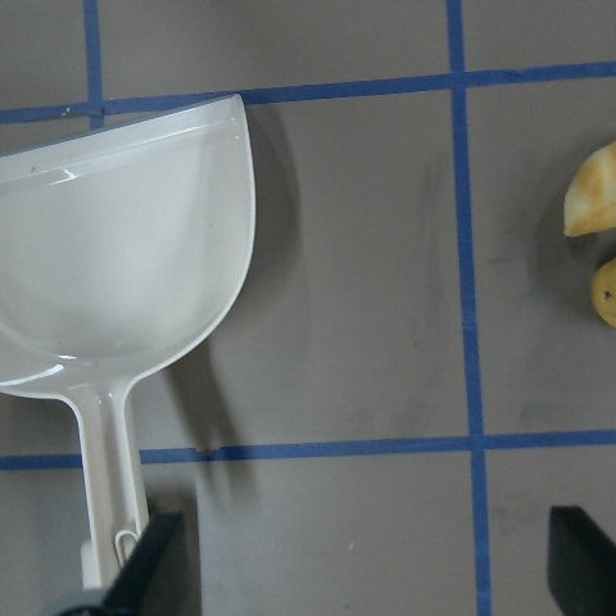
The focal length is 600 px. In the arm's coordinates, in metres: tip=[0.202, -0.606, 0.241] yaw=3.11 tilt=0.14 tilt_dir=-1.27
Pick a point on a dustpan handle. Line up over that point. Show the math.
Dustpan handle: at (114, 487)
Where the gripper would land: (359, 405)
Gap right in the picture ≈ -0.139 m
Gap up in the picture ≈ -0.033 m
Picture right, in the arm's axes = (cos(yaw), sin(yaw)) = (cos(3.11), sin(3.11)) = (-1.000, 0.032)
Picture up, in the arm's axes = (-sin(yaw), cos(yaw)) = (-0.032, -1.000)
Move = gap right × picture right + gap up × picture up = -0.139 × (-1.000, 0.032) + (-0.033) × (-0.032, -1.000) = (0.140, 0.029) m
Goal = tip + move = (0.202, -0.606) + (0.140, 0.029) = (0.342, -0.577) m
Distance to move = √(0.140² + 0.029²) = 0.143 m
Lined up before the move (within 0.02 m)? 0.143 ≥ 0.02, so no
